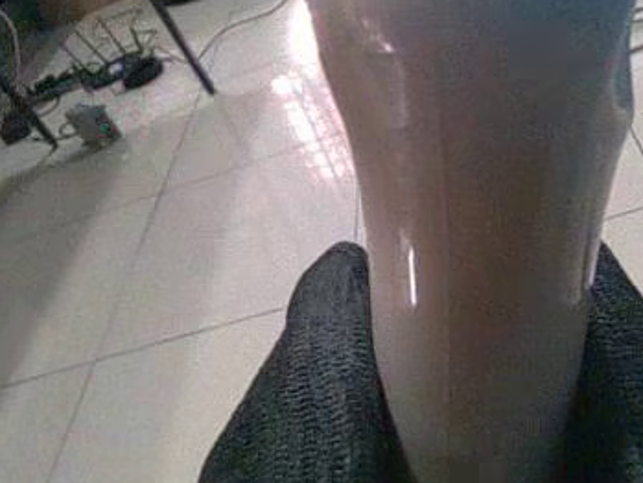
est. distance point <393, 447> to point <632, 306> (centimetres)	2.5
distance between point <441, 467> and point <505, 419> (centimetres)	0.8
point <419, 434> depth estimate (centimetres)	6.4
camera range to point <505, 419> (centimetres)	6.1
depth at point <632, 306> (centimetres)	6.4
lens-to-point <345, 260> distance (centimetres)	7.0
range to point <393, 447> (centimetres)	6.6
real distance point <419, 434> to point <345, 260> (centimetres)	1.7
